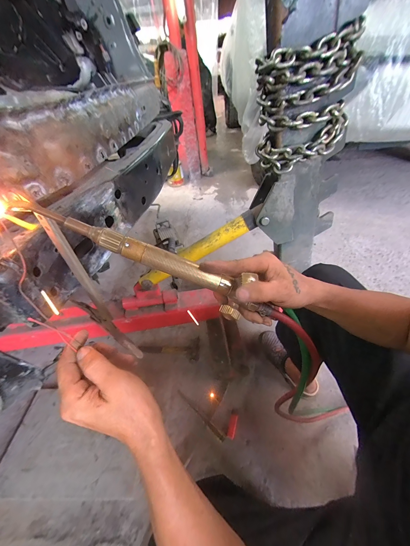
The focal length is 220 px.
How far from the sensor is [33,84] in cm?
104.2

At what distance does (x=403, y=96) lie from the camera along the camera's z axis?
108.3 centimetres

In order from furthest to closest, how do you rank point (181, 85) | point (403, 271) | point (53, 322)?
1. point (181, 85)
2. point (403, 271)
3. point (53, 322)

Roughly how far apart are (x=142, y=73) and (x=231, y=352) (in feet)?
4.04

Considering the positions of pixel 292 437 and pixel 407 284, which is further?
pixel 407 284

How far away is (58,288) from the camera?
33.3 cm

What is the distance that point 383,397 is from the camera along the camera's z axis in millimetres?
410

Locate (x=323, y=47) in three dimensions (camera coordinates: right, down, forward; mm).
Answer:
(219, -416, 406)

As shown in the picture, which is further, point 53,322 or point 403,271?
point 403,271

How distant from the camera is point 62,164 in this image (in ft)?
1.11

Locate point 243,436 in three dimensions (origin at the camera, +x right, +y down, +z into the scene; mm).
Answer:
(119, 507, 683)

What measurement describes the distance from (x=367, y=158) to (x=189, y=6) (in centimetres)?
192.7

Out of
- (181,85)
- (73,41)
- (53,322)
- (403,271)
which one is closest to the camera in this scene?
(53,322)

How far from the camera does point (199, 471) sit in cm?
63.9

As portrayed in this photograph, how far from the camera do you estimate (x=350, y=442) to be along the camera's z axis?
64.8cm

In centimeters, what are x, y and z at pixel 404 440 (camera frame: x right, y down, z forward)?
(33.6, 28.3, 37.2)

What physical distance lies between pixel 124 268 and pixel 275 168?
3.096 feet

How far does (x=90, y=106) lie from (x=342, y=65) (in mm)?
497

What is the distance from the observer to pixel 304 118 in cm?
47.7

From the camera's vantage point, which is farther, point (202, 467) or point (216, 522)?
point (202, 467)

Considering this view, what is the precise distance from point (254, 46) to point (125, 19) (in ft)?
4.28

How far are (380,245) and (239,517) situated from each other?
1506 millimetres

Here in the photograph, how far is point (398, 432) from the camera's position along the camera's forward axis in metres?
0.38
